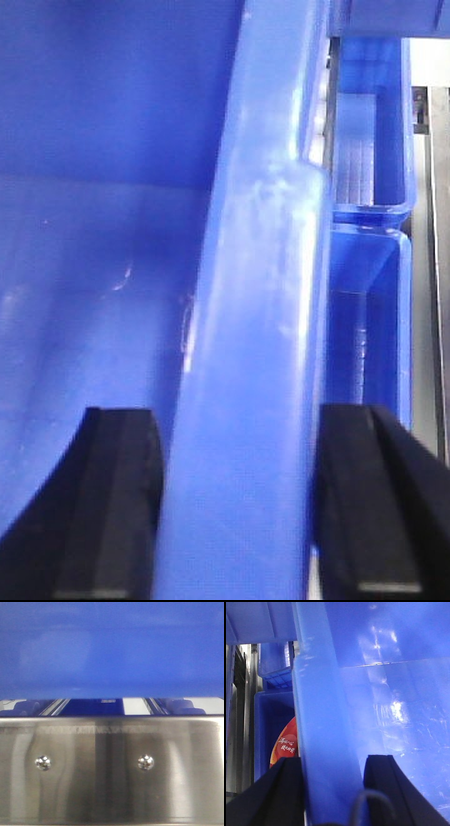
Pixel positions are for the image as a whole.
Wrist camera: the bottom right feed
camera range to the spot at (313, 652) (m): 0.133
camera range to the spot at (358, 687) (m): 0.303
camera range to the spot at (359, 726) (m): 0.286
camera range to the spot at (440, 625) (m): 0.274
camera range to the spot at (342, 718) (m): 0.117
